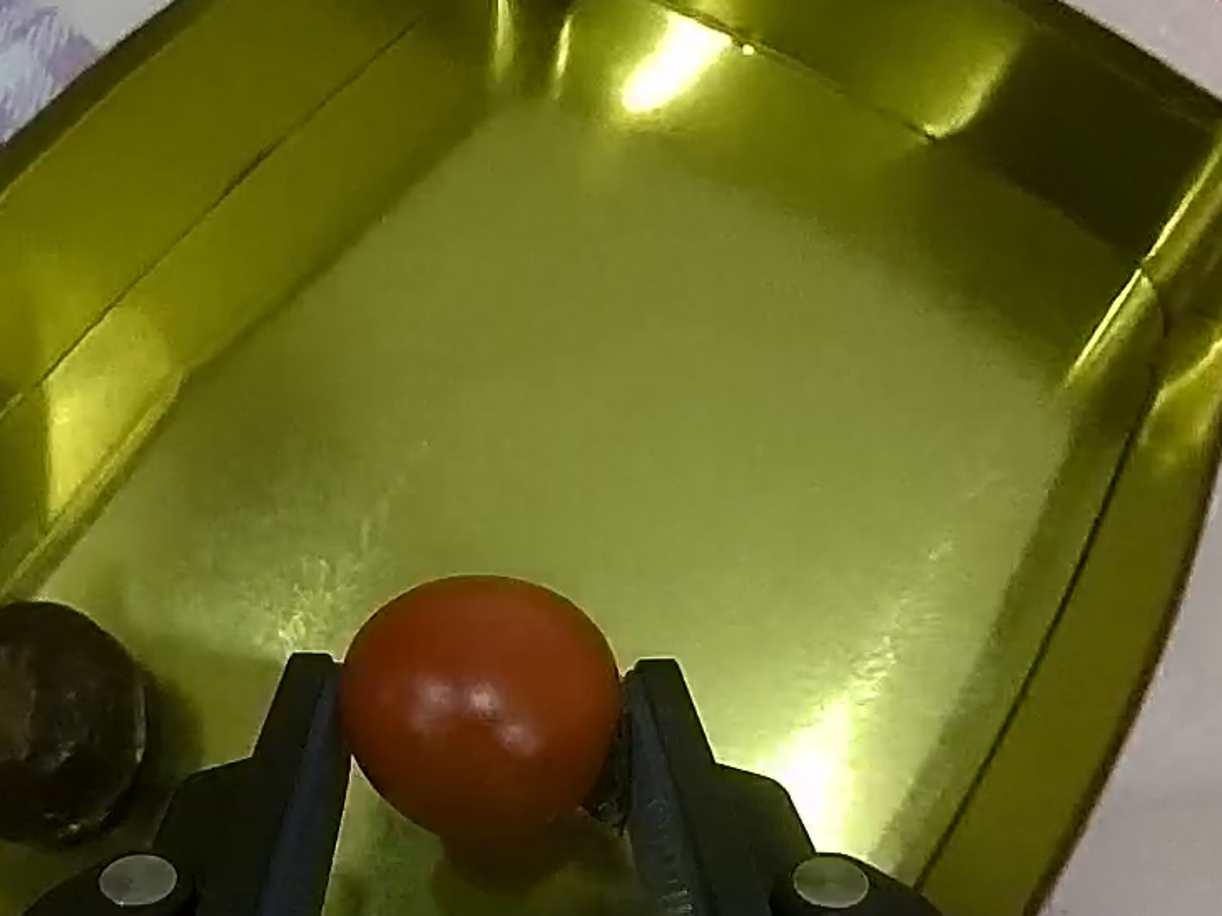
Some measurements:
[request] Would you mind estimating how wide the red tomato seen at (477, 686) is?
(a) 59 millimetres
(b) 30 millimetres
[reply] (b)
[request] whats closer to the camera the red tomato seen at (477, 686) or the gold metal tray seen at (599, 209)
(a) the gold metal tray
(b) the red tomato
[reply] (b)
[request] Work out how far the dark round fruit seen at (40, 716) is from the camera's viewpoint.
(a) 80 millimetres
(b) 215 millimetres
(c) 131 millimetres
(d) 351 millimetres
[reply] (c)
